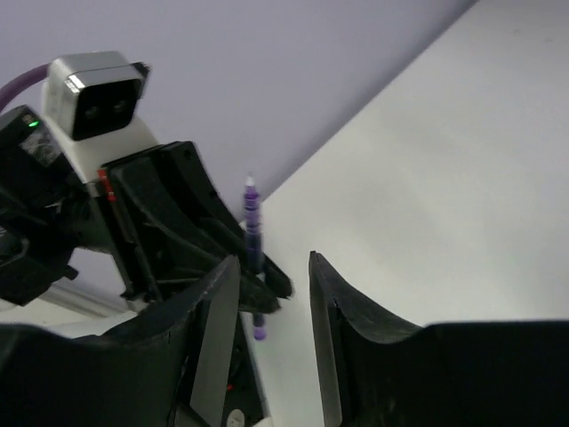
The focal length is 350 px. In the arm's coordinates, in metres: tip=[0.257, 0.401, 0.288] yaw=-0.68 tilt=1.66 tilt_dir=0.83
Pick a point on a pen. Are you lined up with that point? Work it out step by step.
Pen: pixel (253, 222)
Spot straight below the gripper: (469, 414)
Gap right in the picture ≈ -0.024 m
Gap up in the picture ≈ 0.045 m
Picture right, in the arm's axes = (cos(yaw), sin(yaw)) = (cos(-0.68), sin(-0.68)) = (0.778, -0.629)
Picture up, in the arm's axes = (-sin(yaw), cos(yaw)) = (0.629, 0.778)
Move = gap right * picture right + gap up * picture up = -0.024 * (0.778, -0.629) + 0.045 * (0.629, 0.778) = (0.010, 0.050) m
Target = tip + move = (0.257, 0.401) + (0.010, 0.050) = (0.267, 0.451) m
Distance to move = sqrt(0.010^2 + 0.050^2) = 0.051 m
Lined up (within 0.02 m)? 0.051 >= 0.02, so no
